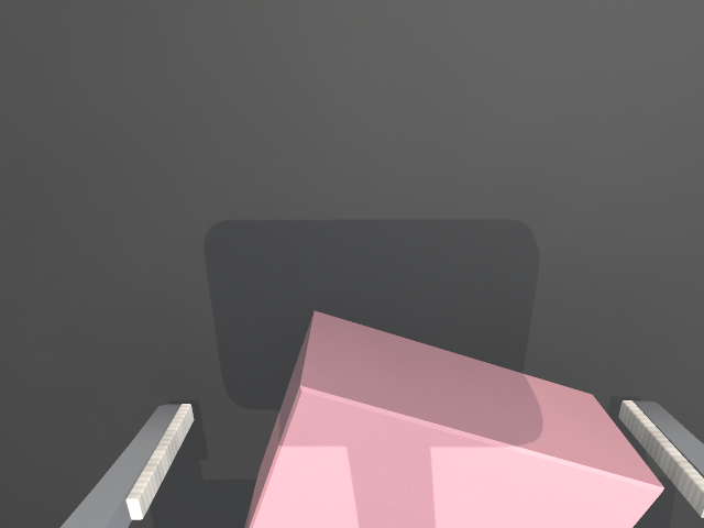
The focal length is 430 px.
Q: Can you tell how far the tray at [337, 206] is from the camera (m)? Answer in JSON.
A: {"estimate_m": 0.089}
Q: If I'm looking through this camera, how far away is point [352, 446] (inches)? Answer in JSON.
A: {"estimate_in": 3.0}
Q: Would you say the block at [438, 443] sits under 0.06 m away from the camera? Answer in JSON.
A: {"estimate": false}
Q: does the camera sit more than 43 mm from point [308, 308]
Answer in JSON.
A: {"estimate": true}
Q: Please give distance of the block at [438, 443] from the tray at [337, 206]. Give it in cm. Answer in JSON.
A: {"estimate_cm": 4.9}
